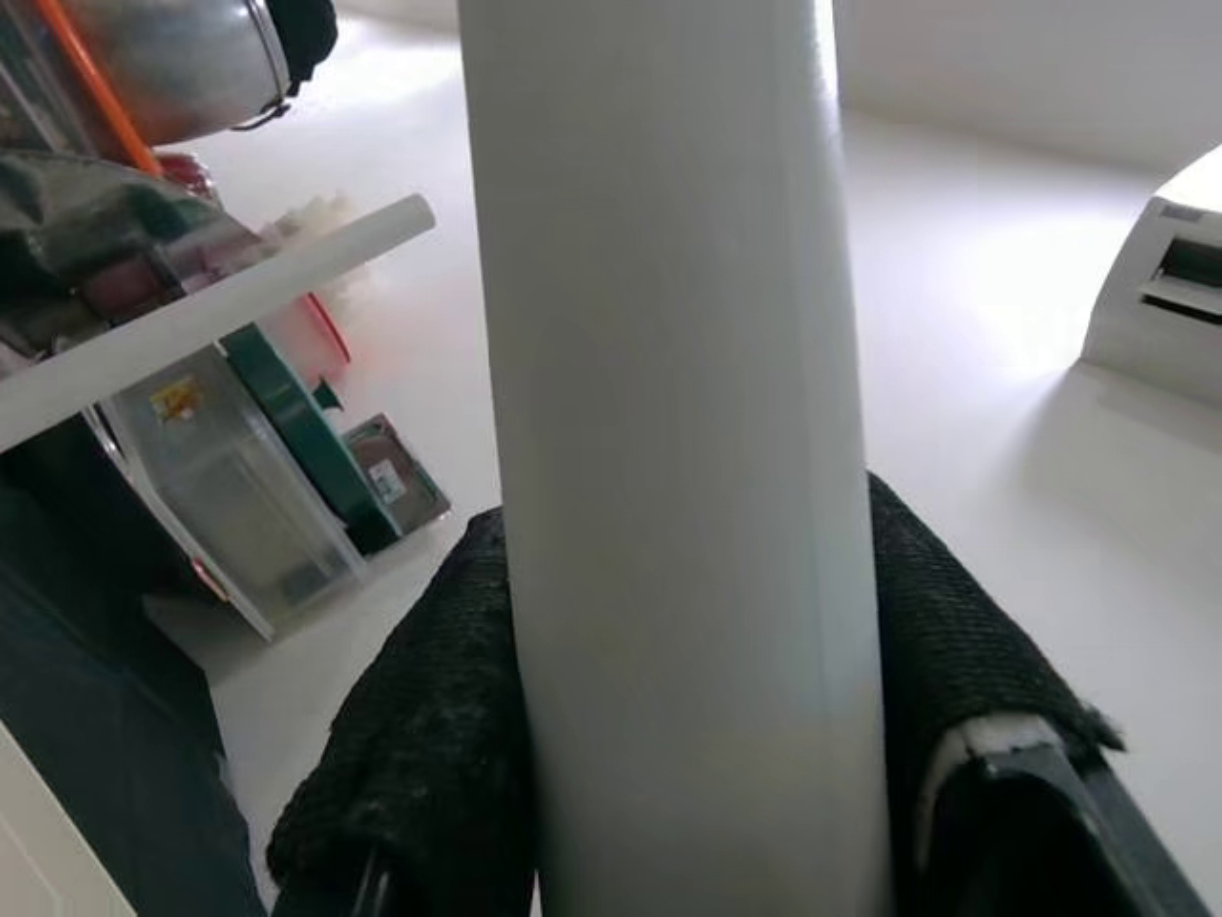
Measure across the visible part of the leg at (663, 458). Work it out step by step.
Physical size ≈ 3.0 cm
Opposite edges: (501, 471), (861, 444)
Size in the image = sqrt((861 - 501)^2 + (471 - 444)^2) = 361 px
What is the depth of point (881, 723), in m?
0.063
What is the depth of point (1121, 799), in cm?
5.3
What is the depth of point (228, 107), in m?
1.056
